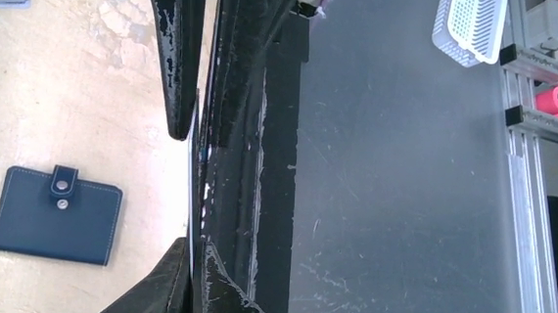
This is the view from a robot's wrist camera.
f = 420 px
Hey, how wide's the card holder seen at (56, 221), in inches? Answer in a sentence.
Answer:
The physical width of the card holder seen at (56, 221) comes out to 4.1 in.
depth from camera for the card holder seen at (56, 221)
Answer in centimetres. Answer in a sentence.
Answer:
Measured from the camera, the card holder seen at (56, 221) is 38.5 cm away.
